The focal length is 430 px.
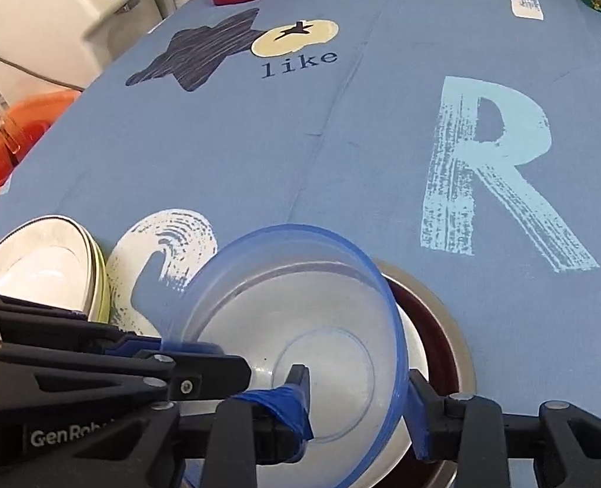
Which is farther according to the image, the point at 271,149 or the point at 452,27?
the point at 452,27

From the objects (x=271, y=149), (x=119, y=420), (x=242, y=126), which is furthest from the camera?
(x=242, y=126)

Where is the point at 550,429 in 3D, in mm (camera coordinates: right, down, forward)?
(48, 36, 69)

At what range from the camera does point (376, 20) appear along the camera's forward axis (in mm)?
480

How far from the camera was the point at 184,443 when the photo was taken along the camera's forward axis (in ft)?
0.283

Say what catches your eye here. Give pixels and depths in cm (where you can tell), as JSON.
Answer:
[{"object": "nested bowls", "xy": [430, 351], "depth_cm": 18.0}, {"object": "clear blue bowl", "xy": [301, 322]}]

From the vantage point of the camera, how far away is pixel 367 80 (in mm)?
393

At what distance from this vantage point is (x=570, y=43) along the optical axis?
38.1cm

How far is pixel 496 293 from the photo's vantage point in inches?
9.13

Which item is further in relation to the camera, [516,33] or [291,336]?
[516,33]

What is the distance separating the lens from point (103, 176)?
405 millimetres

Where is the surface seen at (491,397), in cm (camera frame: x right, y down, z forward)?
(9.6, 7.8, 19.8)

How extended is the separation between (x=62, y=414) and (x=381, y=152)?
28.9cm

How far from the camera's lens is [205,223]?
0.323 meters

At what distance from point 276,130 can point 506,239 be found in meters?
0.215

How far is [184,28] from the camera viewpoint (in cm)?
62.0

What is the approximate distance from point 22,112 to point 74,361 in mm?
965

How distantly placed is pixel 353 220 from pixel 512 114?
169 mm
